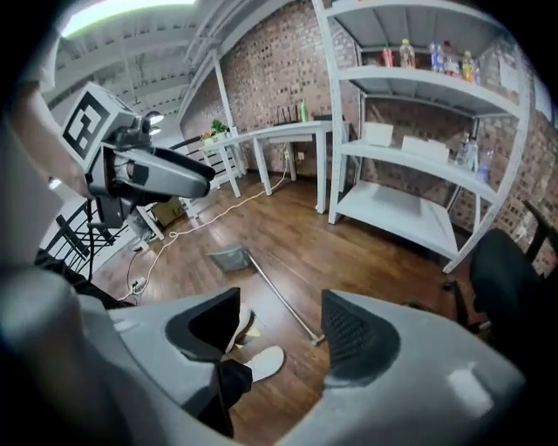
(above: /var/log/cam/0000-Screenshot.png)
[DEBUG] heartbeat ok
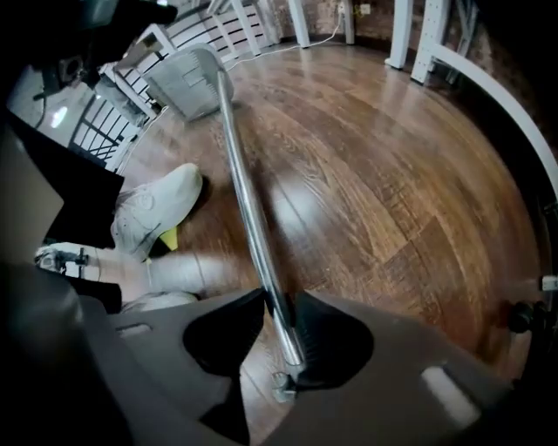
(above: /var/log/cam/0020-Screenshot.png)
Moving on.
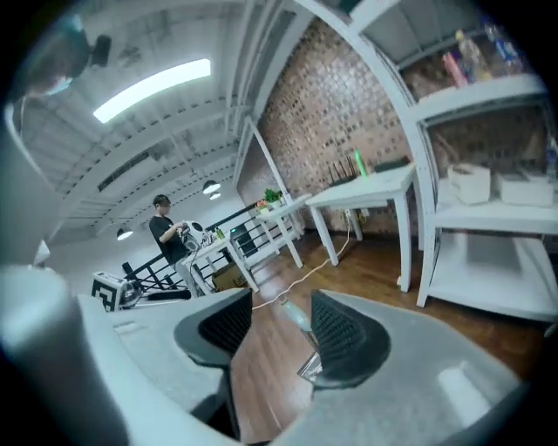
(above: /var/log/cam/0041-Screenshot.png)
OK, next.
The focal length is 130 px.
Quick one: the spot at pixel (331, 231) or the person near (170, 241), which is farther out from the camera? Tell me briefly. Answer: Looks like the spot at pixel (331, 231).
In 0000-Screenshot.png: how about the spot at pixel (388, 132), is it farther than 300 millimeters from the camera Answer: Yes.
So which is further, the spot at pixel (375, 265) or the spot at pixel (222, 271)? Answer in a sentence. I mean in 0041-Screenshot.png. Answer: That's the spot at pixel (222, 271).
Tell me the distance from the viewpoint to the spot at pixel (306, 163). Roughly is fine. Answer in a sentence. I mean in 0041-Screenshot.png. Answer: The spot at pixel (306, 163) sits about 1680 millimeters away.
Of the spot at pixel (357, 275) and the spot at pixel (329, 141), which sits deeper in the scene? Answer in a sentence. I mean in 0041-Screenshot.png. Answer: My answer is the spot at pixel (329, 141).
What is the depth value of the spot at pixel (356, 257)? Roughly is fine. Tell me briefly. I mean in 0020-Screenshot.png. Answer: 131 millimeters or so.
